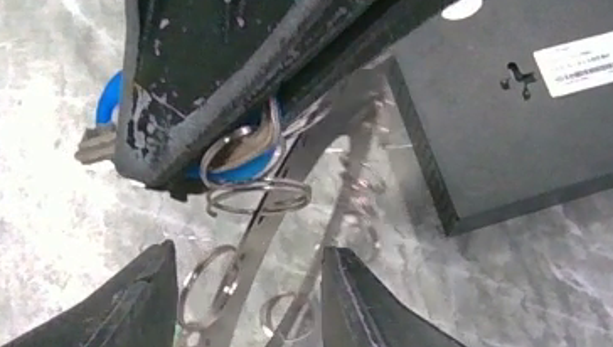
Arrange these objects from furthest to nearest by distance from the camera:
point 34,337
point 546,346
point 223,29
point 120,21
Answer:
point 120,21, point 546,346, point 223,29, point 34,337

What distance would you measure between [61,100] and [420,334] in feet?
0.904

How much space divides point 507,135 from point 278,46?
7.77 inches

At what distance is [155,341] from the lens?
0.126 metres

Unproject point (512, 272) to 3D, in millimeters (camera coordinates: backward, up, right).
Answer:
(-305, -41, 85)

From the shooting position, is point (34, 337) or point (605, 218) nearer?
point (34, 337)

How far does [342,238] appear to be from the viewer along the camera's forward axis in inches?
12.14

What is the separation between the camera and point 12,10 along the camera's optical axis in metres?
0.350

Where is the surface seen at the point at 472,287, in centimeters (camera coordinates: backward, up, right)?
(-30.3, -4.7, 6.8)

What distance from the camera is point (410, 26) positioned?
132 millimetres

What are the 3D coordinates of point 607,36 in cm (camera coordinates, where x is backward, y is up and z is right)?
(-31.1, 5.8, 12.6)

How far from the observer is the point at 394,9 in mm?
125

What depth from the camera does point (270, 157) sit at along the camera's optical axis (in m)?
0.137

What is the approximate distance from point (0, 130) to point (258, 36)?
0.242 metres

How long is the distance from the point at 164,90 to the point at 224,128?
0.57 inches

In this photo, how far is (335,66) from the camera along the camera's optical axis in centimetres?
13.1

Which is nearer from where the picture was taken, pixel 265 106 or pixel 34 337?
pixel 34 337

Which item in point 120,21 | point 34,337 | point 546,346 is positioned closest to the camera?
point 34,337

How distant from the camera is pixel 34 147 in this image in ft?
1.068

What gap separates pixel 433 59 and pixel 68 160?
166mm

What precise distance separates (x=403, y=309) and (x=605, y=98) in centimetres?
23.1

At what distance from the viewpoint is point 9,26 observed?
13.65 inches

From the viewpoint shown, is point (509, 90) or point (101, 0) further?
point (101, 0)
